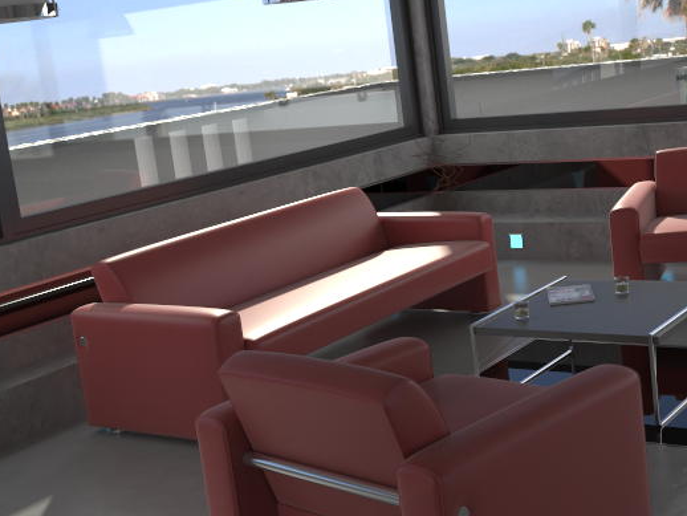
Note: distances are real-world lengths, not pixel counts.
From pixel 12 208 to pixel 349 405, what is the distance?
3.77 m

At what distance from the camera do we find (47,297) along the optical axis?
6780mm

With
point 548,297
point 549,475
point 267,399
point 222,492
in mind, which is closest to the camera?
point 549,475

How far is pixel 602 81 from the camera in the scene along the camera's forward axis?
29.6ft

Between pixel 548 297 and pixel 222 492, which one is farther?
pixel 548 297

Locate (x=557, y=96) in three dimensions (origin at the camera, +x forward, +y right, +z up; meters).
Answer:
(9.28, 1.71, 1.29)

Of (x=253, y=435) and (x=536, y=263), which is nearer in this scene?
(x=253, y=435)

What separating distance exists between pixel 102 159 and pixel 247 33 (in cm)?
160

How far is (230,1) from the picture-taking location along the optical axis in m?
8.13

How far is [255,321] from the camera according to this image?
5983mm

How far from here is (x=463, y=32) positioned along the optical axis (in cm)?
967

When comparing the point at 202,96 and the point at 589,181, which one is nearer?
the point at 202,96

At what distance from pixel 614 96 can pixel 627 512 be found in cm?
563

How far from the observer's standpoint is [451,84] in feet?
32.3

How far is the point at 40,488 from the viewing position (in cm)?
554

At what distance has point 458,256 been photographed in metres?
7.06

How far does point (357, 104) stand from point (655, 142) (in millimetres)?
2340

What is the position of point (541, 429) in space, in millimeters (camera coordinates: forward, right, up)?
(3565, 606, -523)

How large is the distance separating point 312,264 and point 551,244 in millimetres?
2499

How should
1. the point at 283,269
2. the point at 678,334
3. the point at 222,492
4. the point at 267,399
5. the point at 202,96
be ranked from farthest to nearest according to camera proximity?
1. the point at 202,96
2. the point at 283,269
3. the point at 678,334
4. the point at 222,492
5. the point at 267,399

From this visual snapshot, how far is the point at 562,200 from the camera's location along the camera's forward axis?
9248 mm

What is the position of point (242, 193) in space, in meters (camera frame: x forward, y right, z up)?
(8.03, -0.68, 0.44)

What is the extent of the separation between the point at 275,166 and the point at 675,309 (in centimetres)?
370
